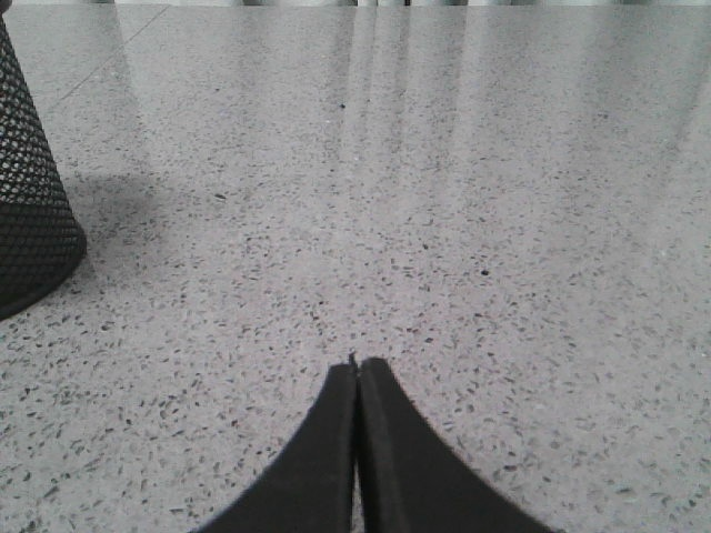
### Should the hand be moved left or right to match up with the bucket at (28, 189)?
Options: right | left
left

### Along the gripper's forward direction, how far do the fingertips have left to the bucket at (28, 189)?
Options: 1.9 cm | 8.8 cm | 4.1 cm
8.8 cm

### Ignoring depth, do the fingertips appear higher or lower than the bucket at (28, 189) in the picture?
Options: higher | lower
lower

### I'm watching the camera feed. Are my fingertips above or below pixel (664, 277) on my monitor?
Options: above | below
below

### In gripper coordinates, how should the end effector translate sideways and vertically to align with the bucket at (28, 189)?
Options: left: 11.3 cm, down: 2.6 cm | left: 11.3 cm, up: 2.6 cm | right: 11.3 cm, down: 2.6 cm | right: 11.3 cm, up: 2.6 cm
left: 11.3 cm, up: 2.6 cm

